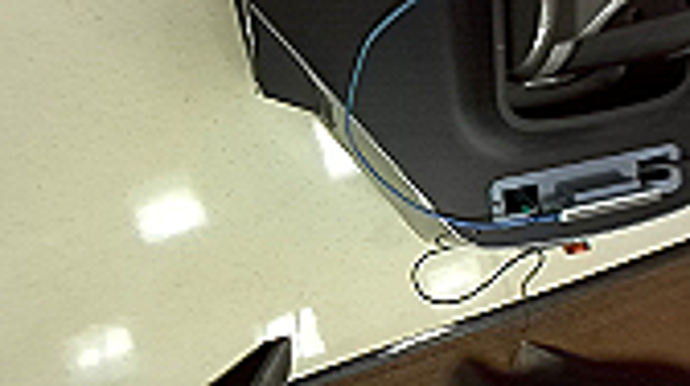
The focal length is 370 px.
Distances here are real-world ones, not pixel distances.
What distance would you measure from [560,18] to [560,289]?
34.60 inches

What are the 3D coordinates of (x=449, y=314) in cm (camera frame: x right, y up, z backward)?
(24.4, -28.2, -86.6)

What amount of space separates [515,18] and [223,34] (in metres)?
0.509

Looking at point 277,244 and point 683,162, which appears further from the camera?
point 277,244

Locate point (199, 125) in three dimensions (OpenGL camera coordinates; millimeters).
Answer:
(-275, 128, -704)

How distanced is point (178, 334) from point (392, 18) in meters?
0.769

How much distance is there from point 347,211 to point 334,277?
0.152 metres

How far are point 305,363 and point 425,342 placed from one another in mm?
294

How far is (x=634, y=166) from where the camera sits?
1.419 feet

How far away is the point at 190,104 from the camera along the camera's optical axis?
0.692 metres

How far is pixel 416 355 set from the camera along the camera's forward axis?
2.985ft

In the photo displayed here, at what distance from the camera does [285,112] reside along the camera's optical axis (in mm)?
712

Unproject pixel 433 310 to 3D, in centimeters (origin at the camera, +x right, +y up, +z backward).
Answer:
(20.3, -26.9, -85.6)

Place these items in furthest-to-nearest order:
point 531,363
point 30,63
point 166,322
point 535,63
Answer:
point 166,322, point 30,63, point 535,63, point 531,363

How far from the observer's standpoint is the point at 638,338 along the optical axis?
1.108m

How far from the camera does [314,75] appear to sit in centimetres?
37.6

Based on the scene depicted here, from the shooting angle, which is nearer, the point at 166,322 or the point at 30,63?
the point at 30,63

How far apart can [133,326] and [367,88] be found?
74.2 cm

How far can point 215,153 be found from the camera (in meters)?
0.722

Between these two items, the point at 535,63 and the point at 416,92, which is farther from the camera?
the point at 416,92

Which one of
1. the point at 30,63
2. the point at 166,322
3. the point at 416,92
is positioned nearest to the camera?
the point at 416,92

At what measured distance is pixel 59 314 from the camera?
2.539 feet

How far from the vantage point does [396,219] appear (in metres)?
0.789
